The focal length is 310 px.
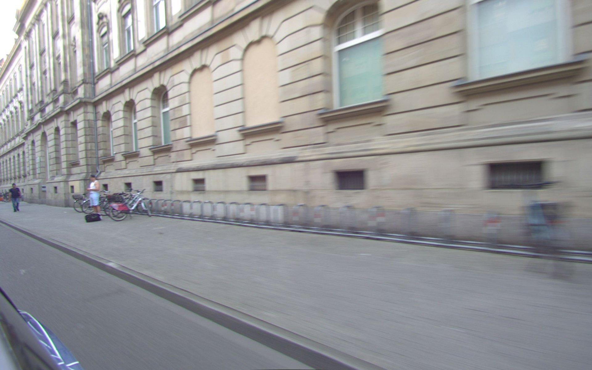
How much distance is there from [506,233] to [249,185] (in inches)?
277

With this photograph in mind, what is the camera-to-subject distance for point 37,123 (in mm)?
26887

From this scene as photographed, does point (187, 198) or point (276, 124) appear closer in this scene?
point (276, 124)

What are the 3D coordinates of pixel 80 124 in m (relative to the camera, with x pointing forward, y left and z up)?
(20.04, 13.77, 3.80)

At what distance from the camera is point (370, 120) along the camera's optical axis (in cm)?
749

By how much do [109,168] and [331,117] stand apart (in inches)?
638

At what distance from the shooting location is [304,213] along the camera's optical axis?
27.7 ft

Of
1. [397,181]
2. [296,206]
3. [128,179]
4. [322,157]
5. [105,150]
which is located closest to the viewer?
[397,181]

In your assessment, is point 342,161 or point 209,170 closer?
point 342,161

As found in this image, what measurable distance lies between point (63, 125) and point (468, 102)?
2504 centimetres

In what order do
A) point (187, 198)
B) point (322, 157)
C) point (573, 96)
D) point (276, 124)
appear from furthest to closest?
point (187, 198) > point (276, 124) > point (322, 157) > point (573, 96)

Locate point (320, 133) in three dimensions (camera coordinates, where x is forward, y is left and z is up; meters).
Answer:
(8.44, -0.80, 1.36)

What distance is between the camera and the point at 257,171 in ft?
32.0

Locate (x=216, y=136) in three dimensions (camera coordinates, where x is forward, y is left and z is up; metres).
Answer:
(11.45, 2.78, 1.70)

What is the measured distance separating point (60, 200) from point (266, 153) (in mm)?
19502

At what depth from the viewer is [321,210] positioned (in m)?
8.16

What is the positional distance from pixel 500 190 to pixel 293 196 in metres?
4.90

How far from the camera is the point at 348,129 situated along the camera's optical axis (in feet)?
26.1

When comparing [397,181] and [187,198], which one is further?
[187,198]

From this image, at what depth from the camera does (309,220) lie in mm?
8371

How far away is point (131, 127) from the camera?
56.8 ft

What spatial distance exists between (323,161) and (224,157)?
4557 millimetres

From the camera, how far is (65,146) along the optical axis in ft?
70.4
